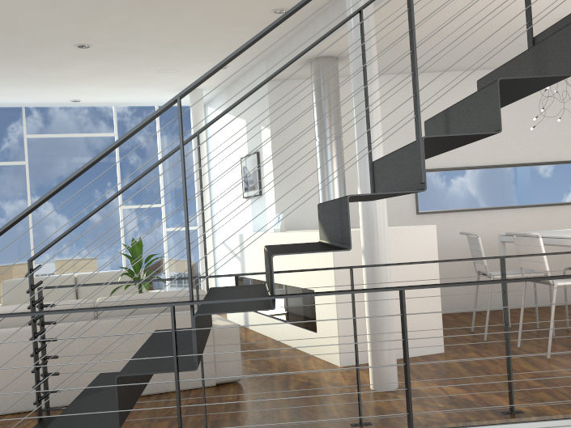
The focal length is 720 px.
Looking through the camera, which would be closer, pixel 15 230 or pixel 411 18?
pixel 411 18

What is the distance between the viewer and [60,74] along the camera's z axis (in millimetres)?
6590

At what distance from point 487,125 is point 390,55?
3.54 meters

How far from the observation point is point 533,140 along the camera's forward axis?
6591mm

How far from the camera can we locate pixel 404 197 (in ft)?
21.4

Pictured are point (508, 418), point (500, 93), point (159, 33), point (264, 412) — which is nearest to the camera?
point (500, 93)

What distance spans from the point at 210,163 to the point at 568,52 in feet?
21.8

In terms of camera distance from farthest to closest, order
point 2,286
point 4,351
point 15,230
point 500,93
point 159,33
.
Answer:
1. point 15,230
2. point 2,286
3. point 159,33
4. point 4,351
5. point 500,93

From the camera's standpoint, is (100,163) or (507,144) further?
(100,163)

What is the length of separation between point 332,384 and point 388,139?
10.1 ft

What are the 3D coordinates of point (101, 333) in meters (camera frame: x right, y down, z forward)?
(-1.01, 0.66, 3.95)

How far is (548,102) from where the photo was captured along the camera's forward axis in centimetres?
661

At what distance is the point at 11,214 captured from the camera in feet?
26.3

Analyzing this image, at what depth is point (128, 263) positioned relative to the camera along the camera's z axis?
844 cm

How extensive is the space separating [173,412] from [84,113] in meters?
5.47

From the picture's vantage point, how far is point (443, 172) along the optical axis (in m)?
6.63

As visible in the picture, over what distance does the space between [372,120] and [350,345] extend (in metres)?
1.50

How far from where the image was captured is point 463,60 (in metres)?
6.10

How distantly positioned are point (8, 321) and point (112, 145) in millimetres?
2121

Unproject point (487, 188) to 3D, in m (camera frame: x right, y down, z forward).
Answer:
(1.87, -0.23, 6.66)

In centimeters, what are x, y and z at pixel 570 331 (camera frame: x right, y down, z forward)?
(207, 85, 522)

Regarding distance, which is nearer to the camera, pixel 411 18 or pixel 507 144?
pixel 411 18

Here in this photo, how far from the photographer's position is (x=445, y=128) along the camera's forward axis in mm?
2819
